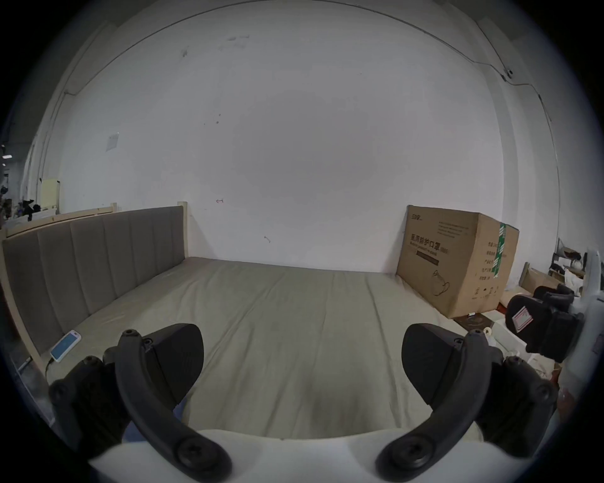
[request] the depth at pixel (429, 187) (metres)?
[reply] Approx. 1.048 metres
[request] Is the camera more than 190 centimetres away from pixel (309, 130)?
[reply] No
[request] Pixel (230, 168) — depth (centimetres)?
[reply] Approx. 102.0 centimetres
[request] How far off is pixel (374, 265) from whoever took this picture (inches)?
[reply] Approx. 46.3 inches
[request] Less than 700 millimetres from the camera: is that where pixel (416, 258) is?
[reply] No
